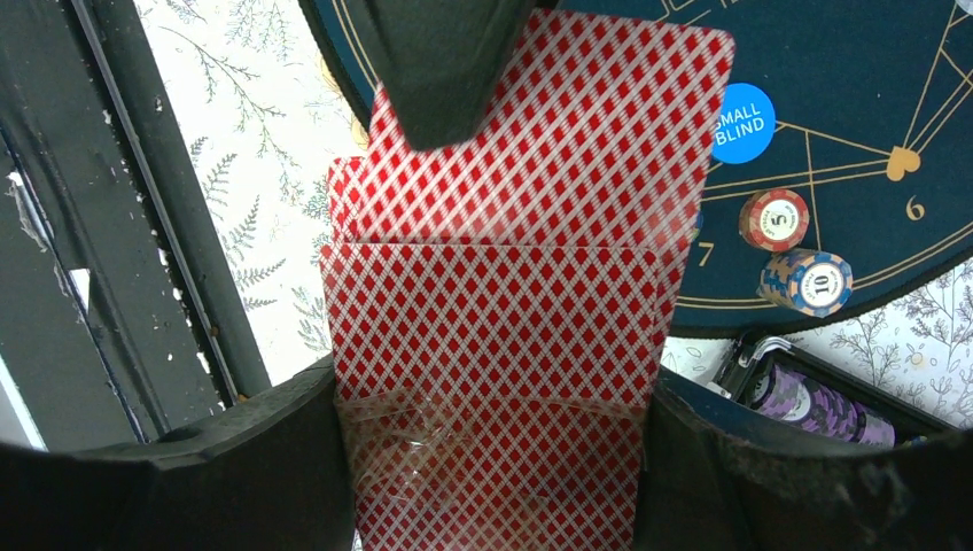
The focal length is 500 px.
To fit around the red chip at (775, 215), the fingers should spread 0.045 metres.
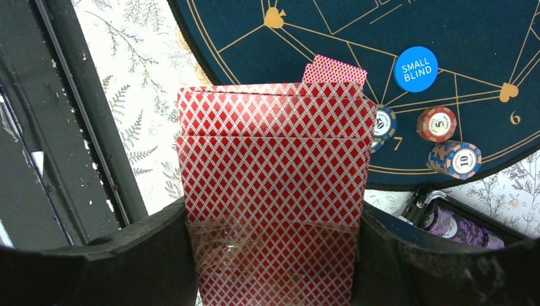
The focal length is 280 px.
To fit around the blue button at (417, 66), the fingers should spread 0.050 metres.
